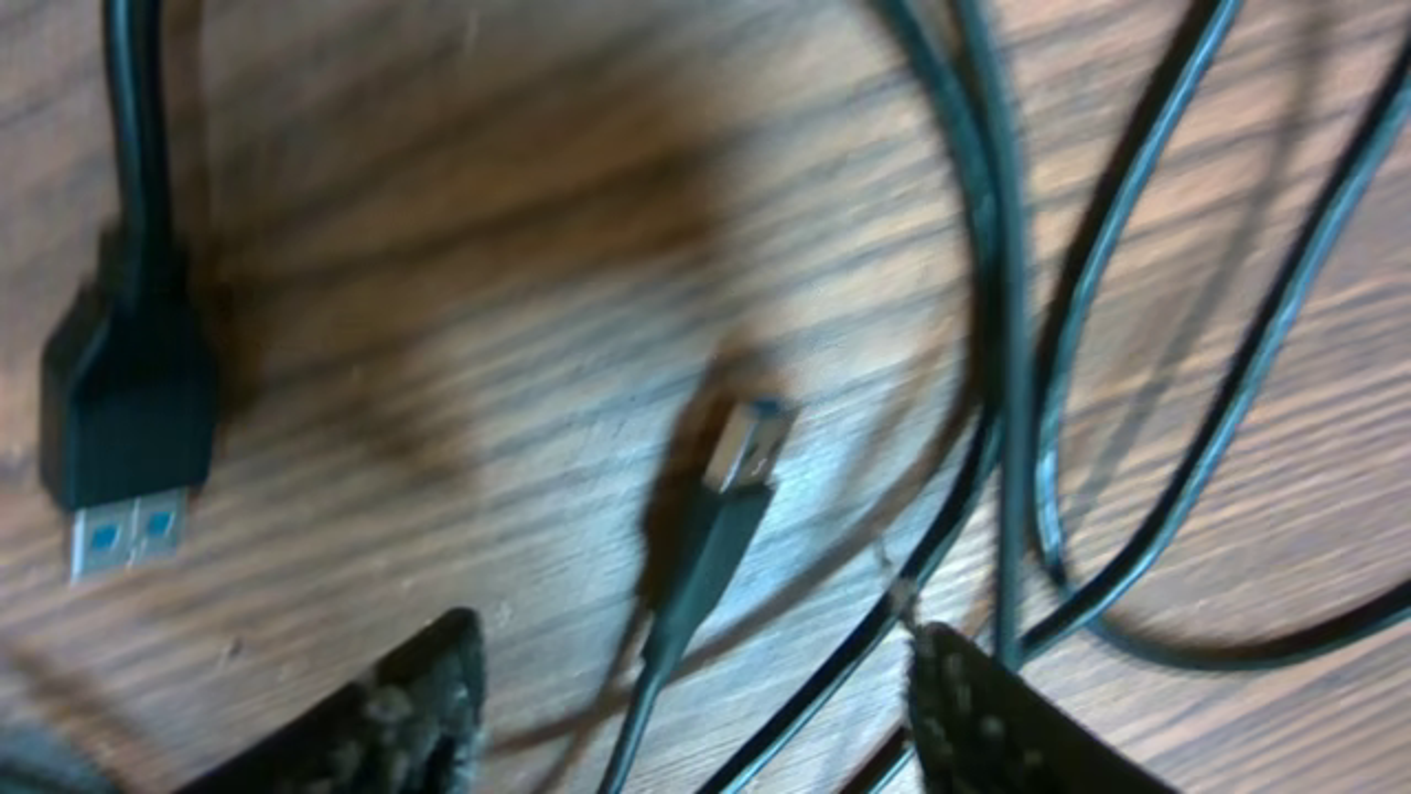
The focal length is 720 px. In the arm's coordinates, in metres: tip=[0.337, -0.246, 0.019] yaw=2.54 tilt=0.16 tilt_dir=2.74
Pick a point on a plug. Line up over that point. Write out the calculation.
Plug: pixel (128, 387)
Where the gripper would land: (685, 575)
Error right in the image ~ -0.066 m
Error up in the image ~ 0.036 m
Image right, in the arm's axes = (cos(yaw), sin(yaw)) = (cos(2.54), sin(2.54)) = (-0.824, 0.566)
Image up, in the arm's axes = (-sin(yaw), cos(yaw)) = (-0.566, -0.824)
Move = error right * image right + error up * image up = -0.066 * (-0.824, 0.566) + 0.036 * (-0.566, -0.824) = (0.034, -0.067) m
New position = tip + move = (0.337, -0.246) + (0.034, -0.067) = (0.371, -0.313) m
Distance to move = sqrt(0.034**2 + (-0.067)**2) = 0.075 m
Lined up before the move (within 0.02 m)? 0.075 >= 0.02, so no
